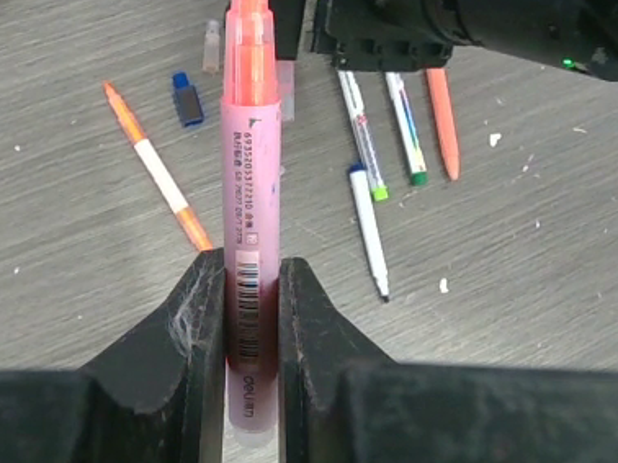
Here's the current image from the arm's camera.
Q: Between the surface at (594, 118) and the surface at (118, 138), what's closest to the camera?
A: surface at (118, 138)
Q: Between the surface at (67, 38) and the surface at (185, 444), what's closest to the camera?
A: surface at (185, 444)
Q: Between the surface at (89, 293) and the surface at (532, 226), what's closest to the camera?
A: surface at (89, 293)
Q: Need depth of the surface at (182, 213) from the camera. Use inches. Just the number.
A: 14.9
